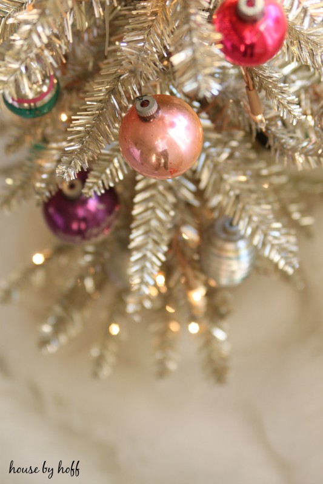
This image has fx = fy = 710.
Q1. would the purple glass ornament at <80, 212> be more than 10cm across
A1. No.

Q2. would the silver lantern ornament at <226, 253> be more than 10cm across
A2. No.

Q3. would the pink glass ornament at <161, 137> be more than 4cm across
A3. Yes.

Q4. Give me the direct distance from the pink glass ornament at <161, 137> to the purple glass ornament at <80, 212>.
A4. Approx. 17.3cm.

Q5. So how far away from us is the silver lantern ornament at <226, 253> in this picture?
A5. Approx. 58.4cm.

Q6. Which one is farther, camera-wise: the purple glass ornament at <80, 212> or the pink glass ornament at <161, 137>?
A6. The purple glass ornament.

